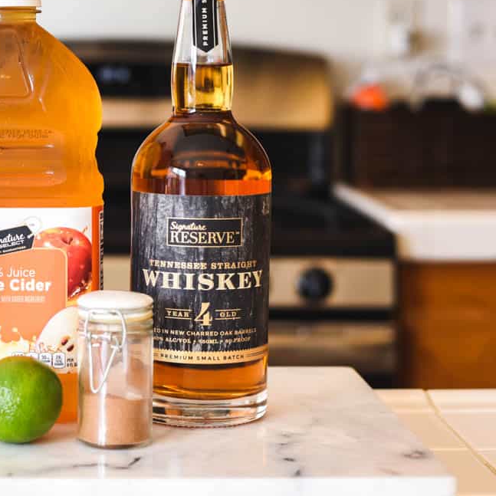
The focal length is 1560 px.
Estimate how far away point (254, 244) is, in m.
0.944
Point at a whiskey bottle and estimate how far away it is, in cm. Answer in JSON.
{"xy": [205, 225], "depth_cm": 93.4}
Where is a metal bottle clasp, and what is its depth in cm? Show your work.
Position in the image: (113, 345)
Opposite edges: (97, 392), (111, 310)
Span in pixels = sqrt((111 - 97)^2 + (392 - 310)^2) = 83 px
Physical span: about 4.8 cm
Depth = focal length * physical span / span in pixels = 1560 * 4.8 / 83 = 90.2 cm
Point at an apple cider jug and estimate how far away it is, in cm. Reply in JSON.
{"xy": [4, 200], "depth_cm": 96.2}
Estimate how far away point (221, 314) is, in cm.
93.9
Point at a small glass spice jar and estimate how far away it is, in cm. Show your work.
Position in the image: (114, 369)
Opposite edges: (114, 290), (114, 446)
Span in pixels = 446 - 290 = 156 px
Physical span: about 9.1 cm
Depth = focal length * physical span / span in pixels = 1560 * 9.1 / 156 = 91.0 cm
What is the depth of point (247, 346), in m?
0.949
